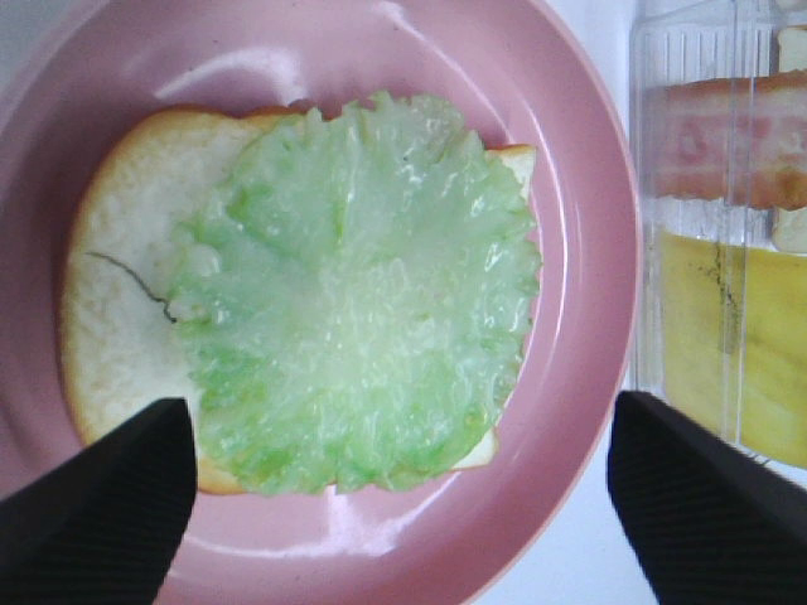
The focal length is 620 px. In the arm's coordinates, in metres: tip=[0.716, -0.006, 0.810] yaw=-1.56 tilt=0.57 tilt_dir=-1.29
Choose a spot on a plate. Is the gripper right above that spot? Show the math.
Plate: pixel (119, 62)
Going straight down, the gripper lands at: (297, 359)
Offset right in the picture ~ -0.035 m
Offset up in the picture ~ 0.071 m
Picture right, in the arm's axes = (cos(yaw), sin(yaw)) = (cos(-1.56), sin(-1.56)) = (0.011, -1.000)
Picture up, in the arm's axes = (-sin(yaw), cos(yaw)) = (1.000, 0.011)
Move = offset right * picture right + offset up * picture up = -0.035 * (0.011, -1.000) + 0.071 * (1.000, 0.011) = (0.071, 0.036) m
New position = tip + move = (0.716, -0.006) + (0.071, 0.036) = (0.787, 0.030) m
Length of the move = sqrt(0.071**2 + 0.036**2) = 0.080 m
Lined up (within 0.02 m)? 0.080 >= 0.02, so no
